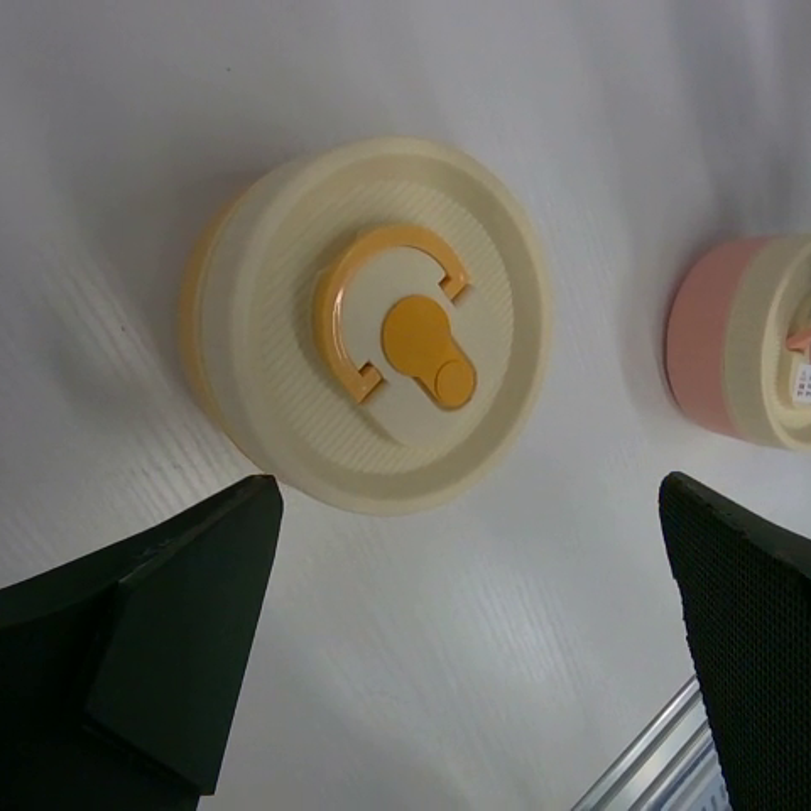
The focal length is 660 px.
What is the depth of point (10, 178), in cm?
19.2
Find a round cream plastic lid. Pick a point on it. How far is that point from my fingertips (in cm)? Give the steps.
Where the fingertips would meet: at (463, 491), depth ~ 14.9 cm
Round cream plastic lid: at (374, 291), depth ~ 19.1 cm
Forward = object depth - fingertip depth = 19.1 - 14.9 = 4.2 cm
Right of the fingertips ~ -2.6 cm
Down from the fingertips ~ -5.2 cm
Distance = sqrt(forward**2 + right**2 + down**2) = sqrt(4.2**2 + (-2.6)**2 + (-5.2)**2) = 7.2 cm
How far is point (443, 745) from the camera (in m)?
0.32
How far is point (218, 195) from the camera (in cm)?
22.5
